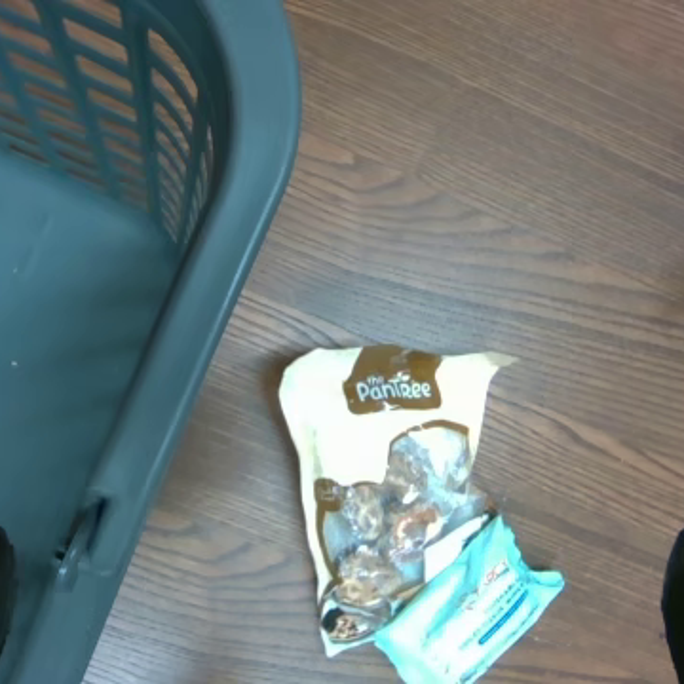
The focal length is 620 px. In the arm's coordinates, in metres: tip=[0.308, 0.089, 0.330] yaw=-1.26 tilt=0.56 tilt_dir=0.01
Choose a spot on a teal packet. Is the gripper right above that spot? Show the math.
Teal packet: at (477, 607)
Where the gripper would land: (240, 427)
Gap right in the picture ≈ 0.159 m
Gap up in the picture ≈ -0.117 m
Picture right, in the arm's axes = (cos(yaw), sin(yaw)) = (cos(-1.26), sin(-1.26)) = (0.306, -0.952)
Picture up, in the arm's axes = (-sin(yaw), cos(yaw)) = (0.952, 0.306)
Move = gap right × picture right + gap up × picture up = 0.159 × (0.306, -0.952) + (-0.117) × (0.952, 0.306) = (-0.063, -0.187) m
Target = tip + move = (0.308, 0.089) + (-0.063, -0.187) = (0.245, -0.098) m
Distance to move = √((-0.063)² + (-0.187)²) = 0.197 m
Lined up (within 0.02 m)? 0.197 ≥ 0.02, so no
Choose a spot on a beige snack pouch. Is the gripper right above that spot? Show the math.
Beige snack pouch: at (380, 401)
Where the gripper would land: (240, 427)
Gap right in the picture ≈ 0.088 m
Gap up in the picture ≈ 0.020 m
Picture right, in the arm's axes = (cos(yaw), sin(yaw)) = (cos(-1.26), sin(-1.26)) = (0.306, -0.952)
Picture up, in the arm's axes = (-sin(yaw), cos(yaw)) = (0.952, 0.306)
Move = gap right × picture right + gap up × picture up = 0.088 × (0.306, -0.952) + 0.020 × (0.952, 0.306) = (0.046, -0.078) m
Target = tip + move = (0.308, 0.089) + (0.046, -0.078) = (0.354, 0.011) m
Distance to move = √(0.046² + (-0.078)²) = 0.091 m
Lined up (within 0.02 m)? 0.091 ≥ 0.02, so no
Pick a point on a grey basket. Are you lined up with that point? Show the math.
Grey basket: at (6, 160)
Where the gripper would land: (240, 427)
Gap right in the picture ≈ -0.151 m
Gap up in the picture ≈ 0.169 m
Picture right, in the arm's axes = (cos(yaw), sin(yaw)) = (cos(-1.26), sin(-1.26)) = (0.306, -0.952)
Picture up, in the arm's axes = (-sin(yaw), cos(yaw)) = (0.952, 0.306)
Move = gap right × picture right + gap up × picture up = -0.151 × (0.306, -0.952) + 0.169 × (0.952, 0.306) = (0.115, 0.195) m
Target = tip + move = (0.308, 0.089) + (0.115, 0.195) = (0.423, 0.284) m
Distance to move = √(0.115² + 0.195²) = 0.226 m
Lined up (within 0.02 m)? 0.226 ≥ 0.02, so no
